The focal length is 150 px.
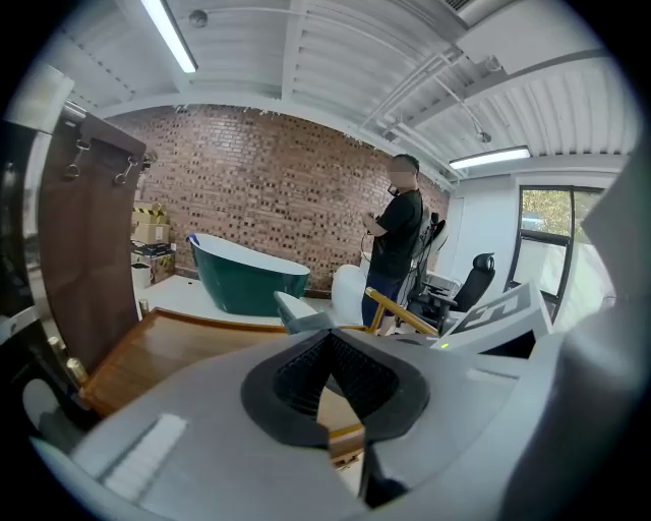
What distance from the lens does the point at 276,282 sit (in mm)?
1362

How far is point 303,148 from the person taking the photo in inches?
69.83

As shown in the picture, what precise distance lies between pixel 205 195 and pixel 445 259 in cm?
408.7

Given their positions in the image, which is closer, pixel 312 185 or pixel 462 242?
pixel 312 185

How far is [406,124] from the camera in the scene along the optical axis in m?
1.72

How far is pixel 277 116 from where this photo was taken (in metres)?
1.58

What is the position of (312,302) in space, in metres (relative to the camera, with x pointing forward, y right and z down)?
(2.058, -0.193, 0.648)

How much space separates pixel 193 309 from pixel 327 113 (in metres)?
2.94

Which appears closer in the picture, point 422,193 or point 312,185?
point 312,185

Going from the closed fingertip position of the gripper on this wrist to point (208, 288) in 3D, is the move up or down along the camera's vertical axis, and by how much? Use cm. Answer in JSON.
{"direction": "down", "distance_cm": 25.1}

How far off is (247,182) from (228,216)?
0.48 meters

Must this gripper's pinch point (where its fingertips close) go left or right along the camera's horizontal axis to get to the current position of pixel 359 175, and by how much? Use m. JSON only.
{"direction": "right", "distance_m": 0.467}

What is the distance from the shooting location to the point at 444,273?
8.480 ft

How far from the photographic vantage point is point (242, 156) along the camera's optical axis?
159.2cm

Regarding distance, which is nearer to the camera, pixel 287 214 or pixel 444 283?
pixel 287 214

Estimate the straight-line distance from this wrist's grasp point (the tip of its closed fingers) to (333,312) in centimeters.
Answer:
190.7

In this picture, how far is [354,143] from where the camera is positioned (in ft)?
6.34

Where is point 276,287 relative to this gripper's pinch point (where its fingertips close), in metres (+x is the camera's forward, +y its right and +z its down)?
(1.268, -0.481, 0.242)

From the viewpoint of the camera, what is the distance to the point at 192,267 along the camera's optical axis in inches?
65.62

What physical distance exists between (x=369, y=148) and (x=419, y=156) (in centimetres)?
105.4

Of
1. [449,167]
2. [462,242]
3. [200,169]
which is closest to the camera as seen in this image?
[200,169]

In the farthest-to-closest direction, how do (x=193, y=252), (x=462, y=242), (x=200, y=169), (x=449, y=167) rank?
(x=462, y=242)
(x=449, y=167)
(x=200, y=169)
(x=193, y=252)

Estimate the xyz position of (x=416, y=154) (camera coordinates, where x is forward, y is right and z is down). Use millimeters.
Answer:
(2199, 1595, -1813)

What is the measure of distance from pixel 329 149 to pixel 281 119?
30.59 inches

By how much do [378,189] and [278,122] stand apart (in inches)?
68.04

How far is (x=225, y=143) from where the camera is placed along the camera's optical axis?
58.52 inches

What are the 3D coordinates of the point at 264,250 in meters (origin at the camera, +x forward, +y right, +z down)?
(1.911, -0.804, -0.067)
